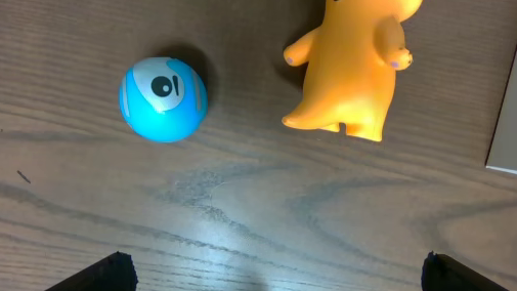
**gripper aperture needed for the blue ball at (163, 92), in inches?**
Approximately 2.2 inches.

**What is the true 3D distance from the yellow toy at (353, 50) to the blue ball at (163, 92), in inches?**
Approximately 4.8 inches.

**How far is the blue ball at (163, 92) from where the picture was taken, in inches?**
Approximately 8.2 inches.

